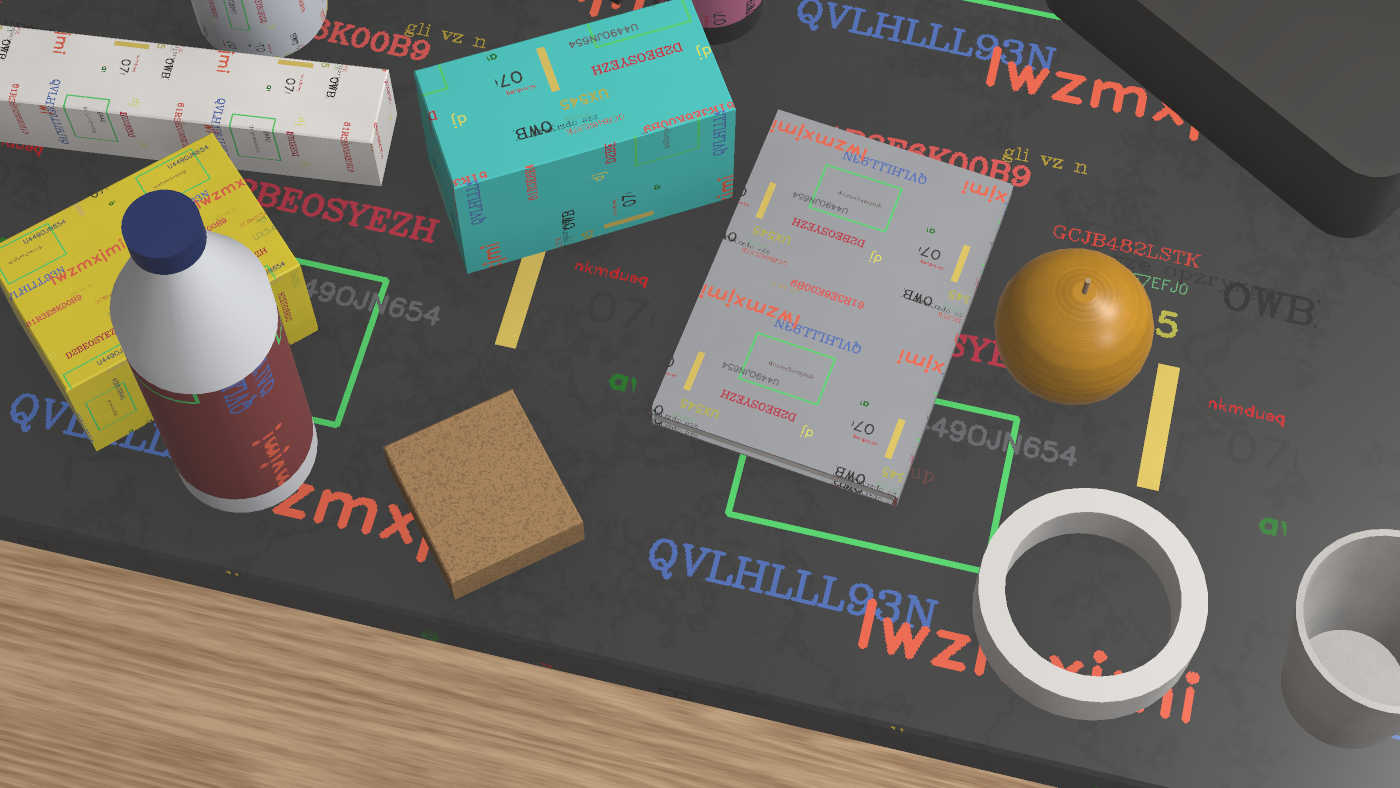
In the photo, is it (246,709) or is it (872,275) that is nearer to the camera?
(872,275)

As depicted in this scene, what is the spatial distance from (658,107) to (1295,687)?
1.229 feet

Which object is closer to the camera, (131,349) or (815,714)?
(131,349)

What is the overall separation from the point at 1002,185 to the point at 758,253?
0.400ft

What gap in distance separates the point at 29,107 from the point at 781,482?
394 mm

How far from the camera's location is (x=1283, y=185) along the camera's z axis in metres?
1.154

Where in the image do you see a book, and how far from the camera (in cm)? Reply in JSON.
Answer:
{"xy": [833, 307], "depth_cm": 112.3}

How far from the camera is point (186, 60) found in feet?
3.759

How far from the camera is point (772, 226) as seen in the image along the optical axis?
1142 millimetres

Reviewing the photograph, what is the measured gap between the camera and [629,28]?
3.640 ft

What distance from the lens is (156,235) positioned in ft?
3.013

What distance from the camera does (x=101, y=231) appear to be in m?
1.079

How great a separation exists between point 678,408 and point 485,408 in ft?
0.285

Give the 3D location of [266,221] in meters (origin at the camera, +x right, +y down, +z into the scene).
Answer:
(-0.193, -0.077, 1.082)

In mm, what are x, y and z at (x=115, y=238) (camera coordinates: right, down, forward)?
(-259, -69, 1077)

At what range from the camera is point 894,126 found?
3.870 ft

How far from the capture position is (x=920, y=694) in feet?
3.452

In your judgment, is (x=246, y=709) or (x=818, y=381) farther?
(x=246, y=709)
